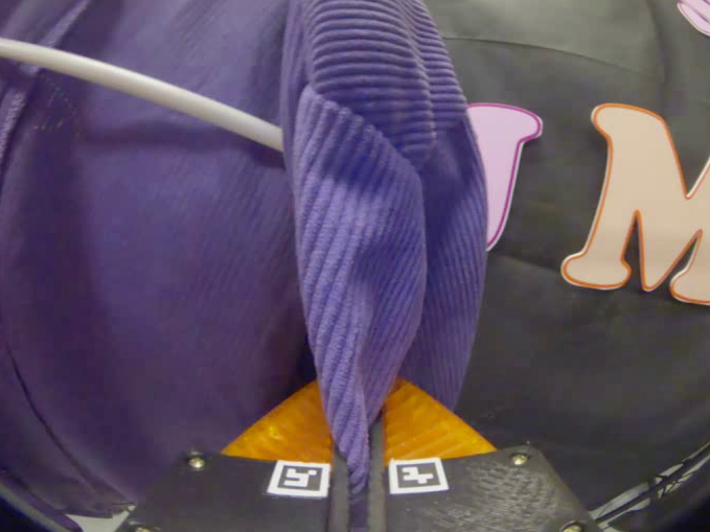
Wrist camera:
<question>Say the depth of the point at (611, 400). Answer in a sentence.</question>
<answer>That's 42.3 centimetres.</answer>
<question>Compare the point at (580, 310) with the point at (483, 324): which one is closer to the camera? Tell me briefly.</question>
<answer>Going with the point at (580, 310).</answer>
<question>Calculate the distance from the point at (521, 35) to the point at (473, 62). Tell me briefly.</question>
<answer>Best guess: 10.8 centimetres.</answer>
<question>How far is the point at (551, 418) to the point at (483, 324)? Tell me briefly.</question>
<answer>Just about 26.3 centimetres.</answer>
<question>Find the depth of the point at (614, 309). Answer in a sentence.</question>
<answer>The point at (614, 309) sits about 40.7 centimetres away.</answer>
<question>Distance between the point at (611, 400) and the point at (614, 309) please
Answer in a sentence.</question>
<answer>It comes to 20.8 centimetres.</answer>
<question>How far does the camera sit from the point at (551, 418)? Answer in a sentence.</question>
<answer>It's roughly 47.9 centimetres from the lens.</answer>
